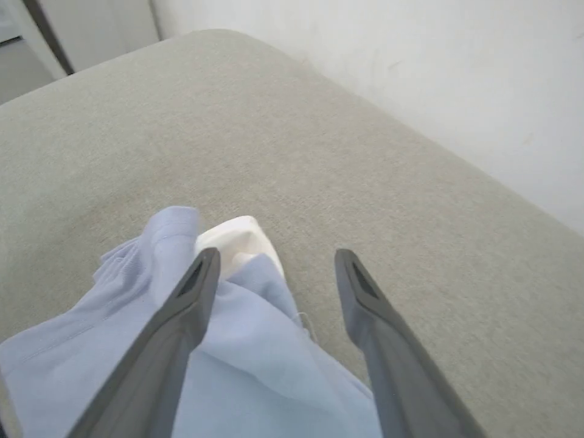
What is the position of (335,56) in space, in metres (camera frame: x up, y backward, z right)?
(0.308, -0.569, 0.082)

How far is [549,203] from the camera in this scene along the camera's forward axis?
45.6 cm

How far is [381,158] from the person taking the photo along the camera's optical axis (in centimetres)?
33.7

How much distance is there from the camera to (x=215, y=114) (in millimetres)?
340

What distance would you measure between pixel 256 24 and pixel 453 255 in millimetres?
647

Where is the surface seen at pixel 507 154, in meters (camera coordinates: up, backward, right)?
(0.097, -0.458, 0.323)

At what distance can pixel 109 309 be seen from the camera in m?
0.211

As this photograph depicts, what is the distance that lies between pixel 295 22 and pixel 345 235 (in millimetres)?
515

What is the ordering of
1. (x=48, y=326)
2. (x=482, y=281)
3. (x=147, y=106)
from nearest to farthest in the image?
1. (x=48, y=326)
2. (x=482, y=281)
3. (x=147, y=106)

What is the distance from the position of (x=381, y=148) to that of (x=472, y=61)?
0.212 metres

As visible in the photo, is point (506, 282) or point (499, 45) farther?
point (499, 45)

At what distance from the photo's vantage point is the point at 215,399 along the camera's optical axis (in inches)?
7.31

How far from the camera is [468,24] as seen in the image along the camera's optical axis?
1.293 ft

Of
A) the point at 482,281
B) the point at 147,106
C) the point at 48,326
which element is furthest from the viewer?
the point at 147,106

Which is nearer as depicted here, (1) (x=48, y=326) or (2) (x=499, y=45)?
(1) (x=48, y=326)

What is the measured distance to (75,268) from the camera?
232 millimetres

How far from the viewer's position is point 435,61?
452mm

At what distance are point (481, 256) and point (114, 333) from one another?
30.8 cm

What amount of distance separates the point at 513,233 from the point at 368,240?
0.159 metres

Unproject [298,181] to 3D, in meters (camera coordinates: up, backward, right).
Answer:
(0.036, -0.295, 0.006)

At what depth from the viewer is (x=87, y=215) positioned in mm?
255

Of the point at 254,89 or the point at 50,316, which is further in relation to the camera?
the point at 254,89

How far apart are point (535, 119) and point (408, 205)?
0.266 meters
